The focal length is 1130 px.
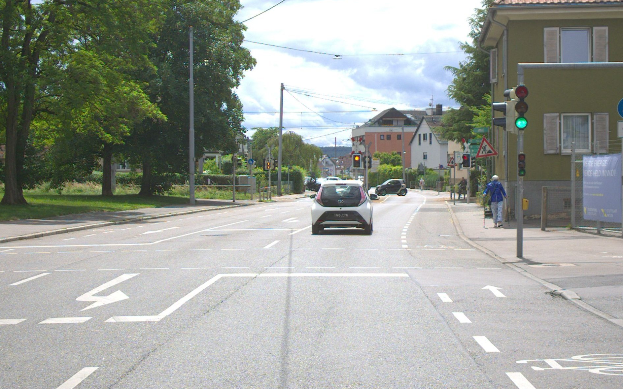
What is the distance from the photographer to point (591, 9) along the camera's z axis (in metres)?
35.5

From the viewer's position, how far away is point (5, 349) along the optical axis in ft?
35.0

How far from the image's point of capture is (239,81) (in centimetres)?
6860

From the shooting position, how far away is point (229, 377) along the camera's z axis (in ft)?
29.2

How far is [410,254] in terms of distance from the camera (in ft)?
78.2

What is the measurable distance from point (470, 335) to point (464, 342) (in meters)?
0.51

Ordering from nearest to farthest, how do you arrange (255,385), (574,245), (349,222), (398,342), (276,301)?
(255,385)
(398,342)
(276,301)
(574,245)
(349,222)

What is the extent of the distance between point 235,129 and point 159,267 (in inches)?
1848

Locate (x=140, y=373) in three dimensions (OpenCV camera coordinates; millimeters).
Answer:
(-1413, 1471, 9330)

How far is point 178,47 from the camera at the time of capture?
6661 centimetres

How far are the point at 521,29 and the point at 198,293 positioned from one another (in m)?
23.1

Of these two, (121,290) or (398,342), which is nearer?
(398,342)

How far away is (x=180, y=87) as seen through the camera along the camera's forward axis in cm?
6443

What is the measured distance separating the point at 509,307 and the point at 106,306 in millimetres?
5049

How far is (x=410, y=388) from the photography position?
8432mm

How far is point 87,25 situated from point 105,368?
38.0 m

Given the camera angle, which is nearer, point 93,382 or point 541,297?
point 93,382

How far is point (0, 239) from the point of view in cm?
3140

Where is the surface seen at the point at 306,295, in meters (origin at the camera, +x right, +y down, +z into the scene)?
(-0.06, 1.35, 15.19)

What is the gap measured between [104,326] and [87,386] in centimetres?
384

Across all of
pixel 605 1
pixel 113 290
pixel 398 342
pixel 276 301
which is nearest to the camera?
pixel 398 342

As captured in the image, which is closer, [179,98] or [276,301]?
[276,301]

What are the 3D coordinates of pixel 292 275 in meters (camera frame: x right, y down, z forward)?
(-0.31, 1.33, 18.64)
